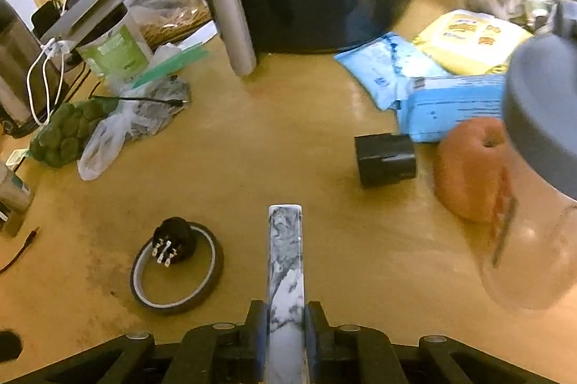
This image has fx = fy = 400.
The nearer to the camera, of the orange fruit at (470,167) and the small black box at (386,160), is the orange fruit.
Measured across, the small black box at (386,160) comes to 4.8 cm.
Measured point to point, the small black box at (386,160) and the orange fruit at (470,167) are 7.0 cm apart.
